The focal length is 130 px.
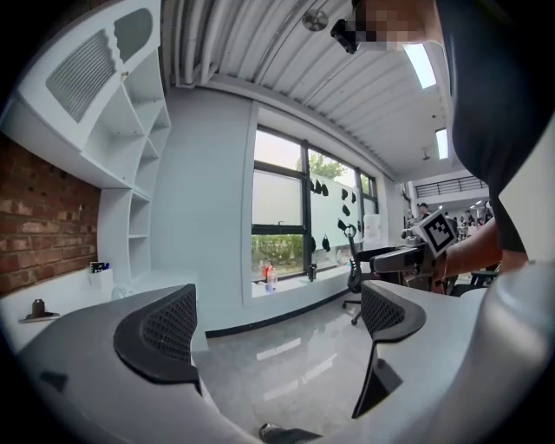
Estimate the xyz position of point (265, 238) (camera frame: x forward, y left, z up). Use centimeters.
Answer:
(165.2, 20.0, -21.3)

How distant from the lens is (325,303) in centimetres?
163.2

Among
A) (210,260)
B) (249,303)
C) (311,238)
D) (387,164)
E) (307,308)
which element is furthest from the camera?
(387,164)

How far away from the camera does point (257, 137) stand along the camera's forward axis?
1658mm

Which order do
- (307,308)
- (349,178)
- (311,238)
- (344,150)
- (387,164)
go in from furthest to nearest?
(387,164) → (349,178) → (344,150) → (311,238) → (307,308)

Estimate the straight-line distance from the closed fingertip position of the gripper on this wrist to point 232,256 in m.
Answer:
1.144

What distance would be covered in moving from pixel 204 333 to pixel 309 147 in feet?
9.419

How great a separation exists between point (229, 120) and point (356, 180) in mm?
2876

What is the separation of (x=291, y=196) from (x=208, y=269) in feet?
4.580

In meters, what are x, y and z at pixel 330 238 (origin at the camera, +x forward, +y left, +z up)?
(2.191, -0.857, -0.305)

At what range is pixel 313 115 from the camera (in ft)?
5.543

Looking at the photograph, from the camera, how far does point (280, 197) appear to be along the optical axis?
1.776 meters

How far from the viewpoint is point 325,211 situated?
2.190 m

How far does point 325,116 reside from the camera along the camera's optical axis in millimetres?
1819

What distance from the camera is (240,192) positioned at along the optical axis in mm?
1216

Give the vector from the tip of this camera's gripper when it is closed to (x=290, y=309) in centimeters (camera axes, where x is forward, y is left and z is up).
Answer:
(125.3, -10.2, -97.4)

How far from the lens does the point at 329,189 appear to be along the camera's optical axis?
2.311 meters

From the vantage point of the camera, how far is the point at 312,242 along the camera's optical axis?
197.6cm

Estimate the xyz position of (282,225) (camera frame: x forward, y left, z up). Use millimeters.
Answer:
(1729, -10, -60)

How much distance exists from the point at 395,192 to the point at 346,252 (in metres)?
2.922

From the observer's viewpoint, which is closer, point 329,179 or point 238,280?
point 238,280

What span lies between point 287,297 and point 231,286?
648mm

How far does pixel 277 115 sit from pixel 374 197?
3.145 metres

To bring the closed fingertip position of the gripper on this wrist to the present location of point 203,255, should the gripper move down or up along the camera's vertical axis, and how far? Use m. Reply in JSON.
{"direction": "down", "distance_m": 0.234}

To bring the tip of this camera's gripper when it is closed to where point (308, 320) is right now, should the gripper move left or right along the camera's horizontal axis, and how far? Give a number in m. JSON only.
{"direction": "right", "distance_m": 0.302}

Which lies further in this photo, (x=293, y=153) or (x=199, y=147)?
(x=293, y=153)

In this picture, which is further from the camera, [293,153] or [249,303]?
[293,153]
